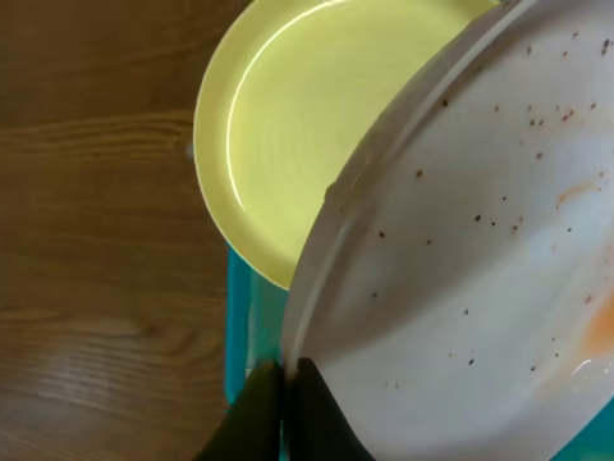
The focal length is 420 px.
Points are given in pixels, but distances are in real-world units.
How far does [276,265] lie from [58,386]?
25.8 cm

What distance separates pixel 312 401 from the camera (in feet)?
0.235

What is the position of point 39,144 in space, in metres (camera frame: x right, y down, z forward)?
(-0.228, -0.073, 0.339)

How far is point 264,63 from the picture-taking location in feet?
0.824

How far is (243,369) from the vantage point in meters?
0.289

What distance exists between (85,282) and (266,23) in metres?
0.249

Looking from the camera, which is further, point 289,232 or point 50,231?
point 50,231

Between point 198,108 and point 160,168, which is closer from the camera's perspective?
point 198,108

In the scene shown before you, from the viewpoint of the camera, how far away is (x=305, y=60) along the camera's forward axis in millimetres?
248

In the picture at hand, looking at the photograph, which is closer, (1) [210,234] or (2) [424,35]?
(2) [424,35]

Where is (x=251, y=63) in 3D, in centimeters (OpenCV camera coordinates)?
(-3.4, -10.1, 25.0)

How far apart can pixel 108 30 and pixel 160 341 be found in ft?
0.792

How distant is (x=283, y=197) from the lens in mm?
257

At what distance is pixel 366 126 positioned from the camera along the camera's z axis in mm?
243

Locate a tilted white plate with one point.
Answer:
[514, 231]

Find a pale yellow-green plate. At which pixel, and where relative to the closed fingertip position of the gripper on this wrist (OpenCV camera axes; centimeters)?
(284, 128), offset (-0.8, -9.7, 16.1)

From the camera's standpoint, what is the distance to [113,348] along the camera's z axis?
0.332 m

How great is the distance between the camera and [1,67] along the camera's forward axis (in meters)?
0.346
